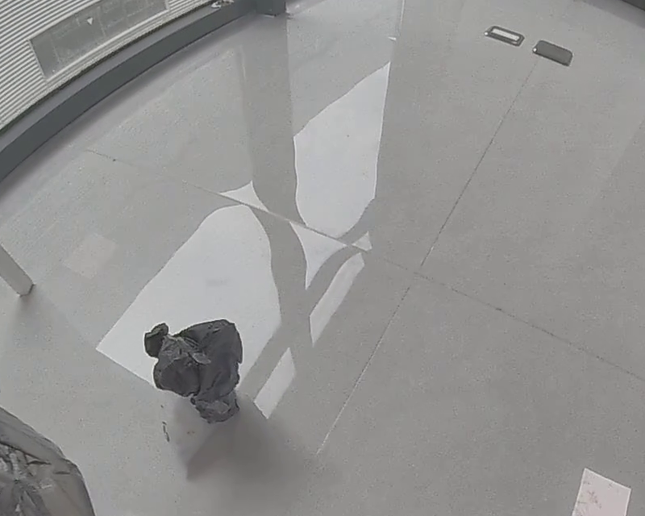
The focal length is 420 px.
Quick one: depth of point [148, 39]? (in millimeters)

Close to 1108 millimeters.

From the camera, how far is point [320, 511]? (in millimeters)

Point [320, 511] sits about 412 millimeters away.

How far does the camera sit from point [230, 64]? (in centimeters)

Depth: 110.6 centimeters.

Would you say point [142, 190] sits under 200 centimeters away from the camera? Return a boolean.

True

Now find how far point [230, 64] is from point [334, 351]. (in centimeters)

They're about 89.2 centimeters apart.

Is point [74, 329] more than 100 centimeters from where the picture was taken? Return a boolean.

False

